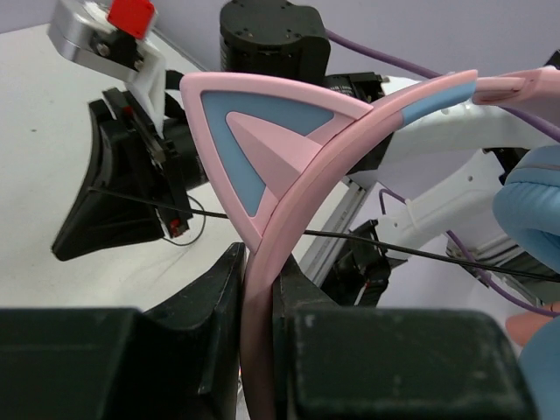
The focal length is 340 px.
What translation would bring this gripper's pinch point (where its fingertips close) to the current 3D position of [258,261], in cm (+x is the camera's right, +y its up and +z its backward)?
(0.1, 0.3, 4.9)

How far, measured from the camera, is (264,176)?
0.10 meters

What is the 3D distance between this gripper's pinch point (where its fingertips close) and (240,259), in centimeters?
2.8

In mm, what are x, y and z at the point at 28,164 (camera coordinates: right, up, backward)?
(-375, 75, -521)

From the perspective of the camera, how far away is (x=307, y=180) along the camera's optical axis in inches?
3.84

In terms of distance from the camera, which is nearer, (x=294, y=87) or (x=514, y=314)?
(x=294, y=87)

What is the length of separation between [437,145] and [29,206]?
1.753 ft

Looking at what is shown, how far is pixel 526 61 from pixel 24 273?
2.629 ft

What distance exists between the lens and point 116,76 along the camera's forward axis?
19.2 cm

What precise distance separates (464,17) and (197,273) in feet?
1.95

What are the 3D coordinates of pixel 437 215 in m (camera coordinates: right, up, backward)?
(0.216, -0.003, -0.449)

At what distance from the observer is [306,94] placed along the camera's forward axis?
3.73 inches

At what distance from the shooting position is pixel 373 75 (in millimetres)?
292

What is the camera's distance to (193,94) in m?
0.09

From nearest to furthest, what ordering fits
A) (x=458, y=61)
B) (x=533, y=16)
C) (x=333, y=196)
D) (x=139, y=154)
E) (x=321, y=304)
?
(x=321, y=304), (x=139, y=154), (x=533, y=16), (x=458, y=61), (x=333, y=196)

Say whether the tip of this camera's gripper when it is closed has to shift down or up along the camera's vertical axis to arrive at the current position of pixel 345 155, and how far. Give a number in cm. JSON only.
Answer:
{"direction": "up", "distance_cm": 3.3}

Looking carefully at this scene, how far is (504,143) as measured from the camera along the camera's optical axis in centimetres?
34.0

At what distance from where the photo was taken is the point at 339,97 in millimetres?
95

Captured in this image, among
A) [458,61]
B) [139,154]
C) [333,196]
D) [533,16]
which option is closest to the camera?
[139,154]

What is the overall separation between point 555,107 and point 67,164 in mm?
608

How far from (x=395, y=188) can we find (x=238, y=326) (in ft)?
2.56

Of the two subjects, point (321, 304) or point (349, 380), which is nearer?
point (349, 380)

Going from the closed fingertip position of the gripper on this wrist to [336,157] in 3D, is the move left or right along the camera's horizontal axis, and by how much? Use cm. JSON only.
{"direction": "right", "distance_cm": 2.3}

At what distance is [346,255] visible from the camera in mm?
596

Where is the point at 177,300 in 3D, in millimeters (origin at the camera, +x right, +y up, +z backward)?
(-24, -22, -86)

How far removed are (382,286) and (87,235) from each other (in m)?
0.48

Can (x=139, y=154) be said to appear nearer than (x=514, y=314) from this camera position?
Yes
